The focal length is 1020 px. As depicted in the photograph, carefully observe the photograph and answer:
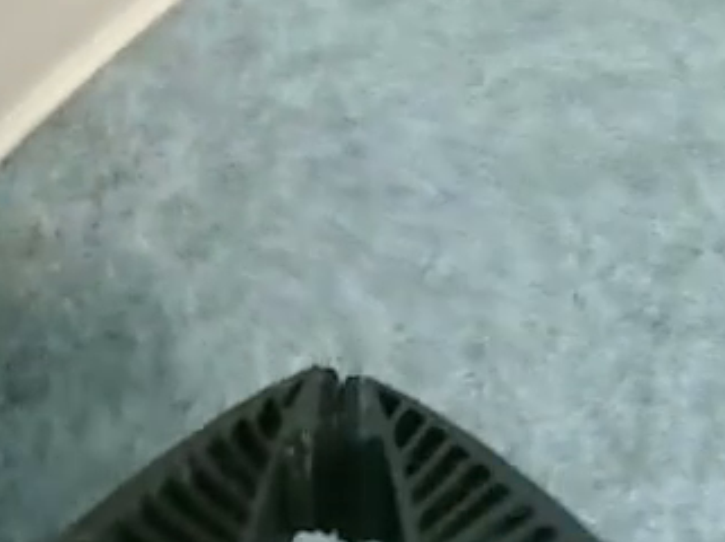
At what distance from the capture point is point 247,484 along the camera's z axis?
110 millimetres

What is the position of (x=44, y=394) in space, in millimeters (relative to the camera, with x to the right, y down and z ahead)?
(-62, 24, 206)

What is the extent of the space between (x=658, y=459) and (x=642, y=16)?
111mm

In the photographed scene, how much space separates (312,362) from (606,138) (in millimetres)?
88

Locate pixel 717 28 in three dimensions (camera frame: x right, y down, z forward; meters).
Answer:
(0.090, -0.062, 0.252)

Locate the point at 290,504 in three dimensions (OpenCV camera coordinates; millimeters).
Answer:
(-8, 26, 115)

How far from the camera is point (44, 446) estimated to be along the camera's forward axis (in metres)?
0.202

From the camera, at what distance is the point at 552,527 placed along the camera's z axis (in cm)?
9.7

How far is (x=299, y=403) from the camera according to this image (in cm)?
12.3

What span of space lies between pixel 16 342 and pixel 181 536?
0.122m

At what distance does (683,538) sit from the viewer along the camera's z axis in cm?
20.4

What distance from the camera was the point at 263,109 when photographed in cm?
23.3

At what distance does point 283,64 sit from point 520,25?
0.060m

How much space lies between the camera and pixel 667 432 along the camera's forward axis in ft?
0.695

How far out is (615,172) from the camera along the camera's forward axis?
0.234 meters

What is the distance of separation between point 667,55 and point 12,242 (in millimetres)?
159

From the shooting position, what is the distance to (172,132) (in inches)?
9.02

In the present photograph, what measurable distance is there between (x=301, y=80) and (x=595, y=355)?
92 mm
